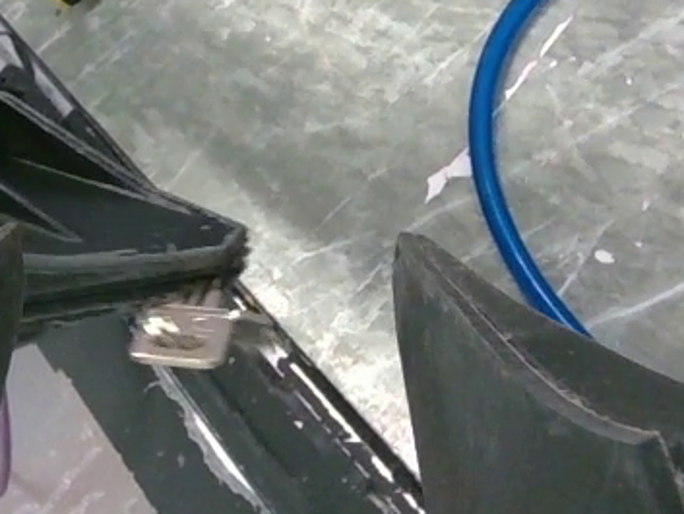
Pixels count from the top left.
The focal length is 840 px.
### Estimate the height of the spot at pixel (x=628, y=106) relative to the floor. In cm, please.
0.0 centimeters

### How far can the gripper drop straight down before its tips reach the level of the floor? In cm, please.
27.7 centimeters

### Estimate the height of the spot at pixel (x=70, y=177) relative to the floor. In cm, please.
25.3 centimeters

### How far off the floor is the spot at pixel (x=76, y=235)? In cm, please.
26.3 centimeters

